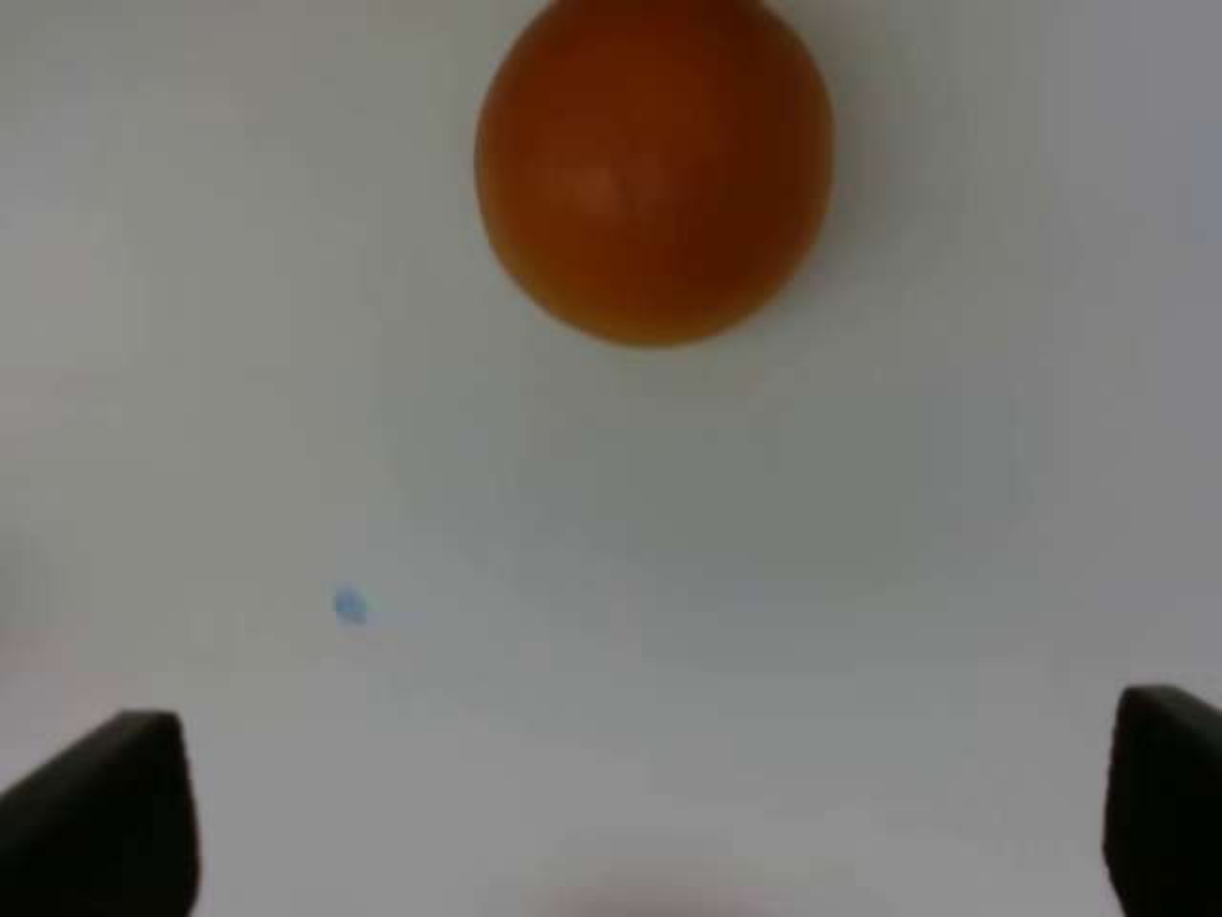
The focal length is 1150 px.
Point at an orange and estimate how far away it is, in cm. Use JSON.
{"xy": [653, 172], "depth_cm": 19.5}
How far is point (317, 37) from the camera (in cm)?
24.9
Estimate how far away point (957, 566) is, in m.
0.247
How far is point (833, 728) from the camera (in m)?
0.251
